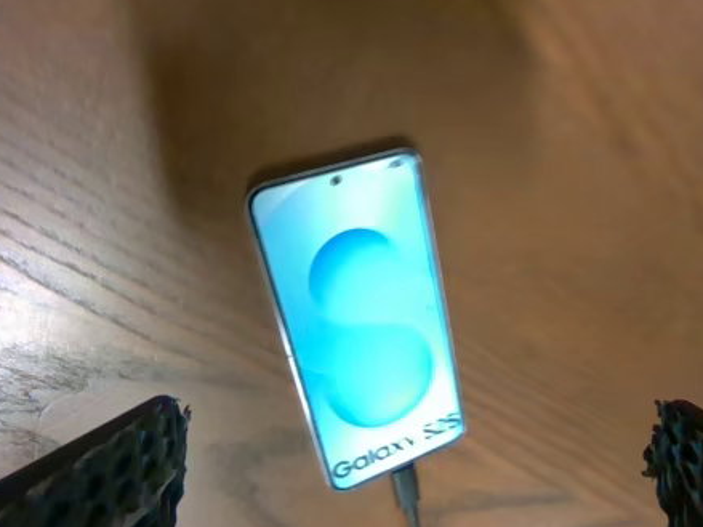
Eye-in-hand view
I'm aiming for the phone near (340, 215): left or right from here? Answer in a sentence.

The answer is left.

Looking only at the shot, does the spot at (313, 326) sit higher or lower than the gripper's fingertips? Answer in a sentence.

The spot at (313, 326) is higher in the shot.

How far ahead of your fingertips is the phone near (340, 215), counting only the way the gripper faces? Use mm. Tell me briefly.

Something like 121 mm.

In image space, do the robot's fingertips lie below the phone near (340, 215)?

Yes.

